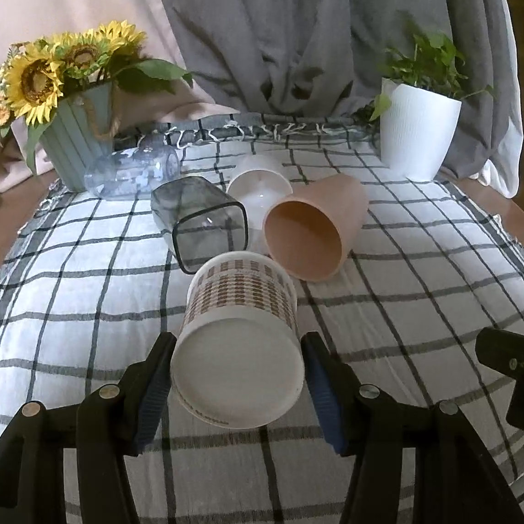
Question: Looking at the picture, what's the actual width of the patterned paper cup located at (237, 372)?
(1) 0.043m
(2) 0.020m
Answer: 1

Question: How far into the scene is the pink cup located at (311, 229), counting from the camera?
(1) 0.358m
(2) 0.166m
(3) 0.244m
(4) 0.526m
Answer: 3

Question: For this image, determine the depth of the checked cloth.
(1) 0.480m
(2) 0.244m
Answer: 2

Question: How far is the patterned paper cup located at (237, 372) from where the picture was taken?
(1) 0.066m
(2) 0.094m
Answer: 2

